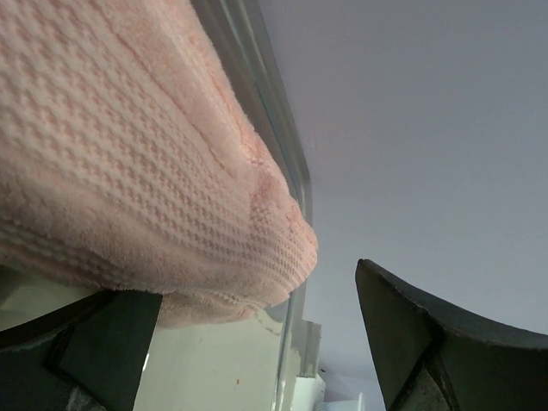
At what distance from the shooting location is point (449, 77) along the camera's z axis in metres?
0.136

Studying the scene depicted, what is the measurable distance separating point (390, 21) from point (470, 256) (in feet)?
0.642

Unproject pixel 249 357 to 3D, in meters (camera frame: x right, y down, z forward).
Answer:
(-0.026, 0.160, 0.350)

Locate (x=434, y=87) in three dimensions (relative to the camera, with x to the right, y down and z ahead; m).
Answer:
(0.069, -0.050, 0.142)

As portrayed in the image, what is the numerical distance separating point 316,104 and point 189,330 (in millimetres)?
179

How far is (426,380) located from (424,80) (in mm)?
116

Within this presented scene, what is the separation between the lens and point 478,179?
0.180 meters

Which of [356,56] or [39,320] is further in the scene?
[356,56]

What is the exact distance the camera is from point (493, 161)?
167 millimetres

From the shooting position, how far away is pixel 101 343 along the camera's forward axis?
0.093 metres

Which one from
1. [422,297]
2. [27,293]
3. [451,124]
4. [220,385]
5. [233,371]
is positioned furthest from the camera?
[233,371]

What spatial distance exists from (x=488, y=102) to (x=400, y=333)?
0.107 meters

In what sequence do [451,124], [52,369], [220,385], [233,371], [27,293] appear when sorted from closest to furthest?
[52,369] < [27,293] < [451,124] < [220,385] < [233,371]

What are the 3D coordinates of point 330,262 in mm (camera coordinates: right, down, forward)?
(54, 54, 319)

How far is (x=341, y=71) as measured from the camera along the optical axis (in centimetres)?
14.6

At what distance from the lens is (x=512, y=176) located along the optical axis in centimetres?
17.2

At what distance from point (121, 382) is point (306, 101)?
0.139m

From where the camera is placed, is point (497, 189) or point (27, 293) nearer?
point (27, 293)

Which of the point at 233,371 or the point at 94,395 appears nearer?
the point at 94,395

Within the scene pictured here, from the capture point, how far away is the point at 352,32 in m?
0.130

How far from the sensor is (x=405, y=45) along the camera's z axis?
0.130m

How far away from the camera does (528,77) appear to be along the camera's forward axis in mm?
127

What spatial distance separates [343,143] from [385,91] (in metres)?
0.039
